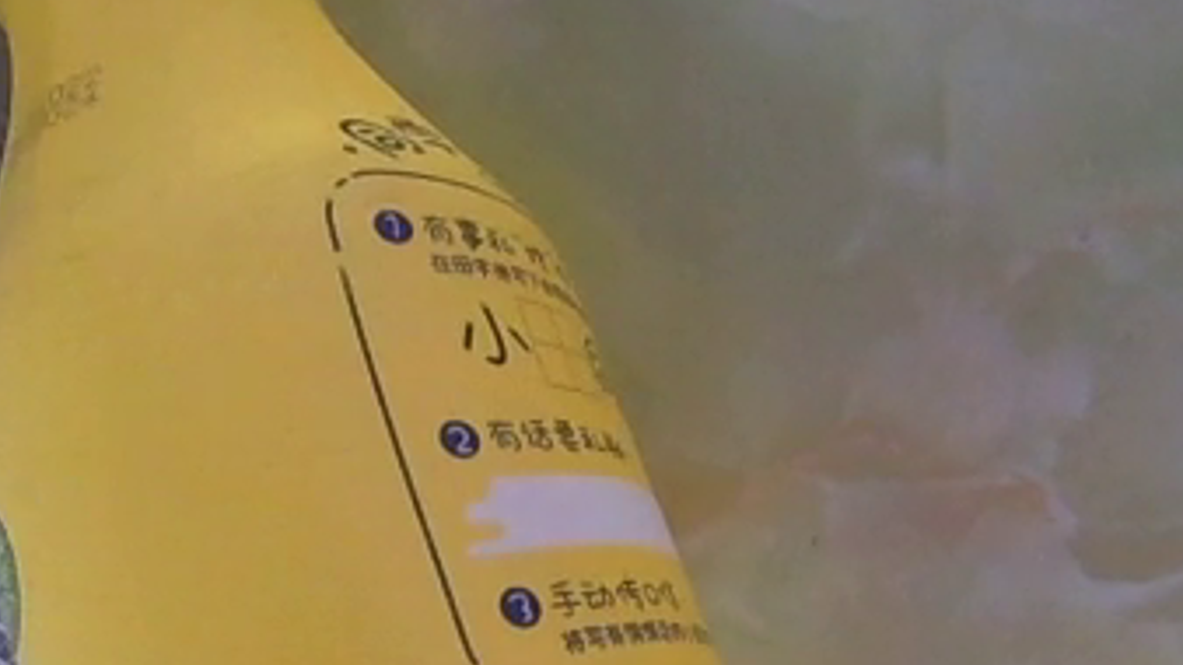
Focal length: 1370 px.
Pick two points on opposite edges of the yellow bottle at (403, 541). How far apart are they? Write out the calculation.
Real span ≈ 5.8 cm
Opposite edges: (18, 646), (643, 477)
Span in the image = √((643 - 18)² + (646 - 477)²) = 647 px
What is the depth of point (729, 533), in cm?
16.8
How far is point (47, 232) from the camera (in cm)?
13.0
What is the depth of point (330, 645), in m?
0.107
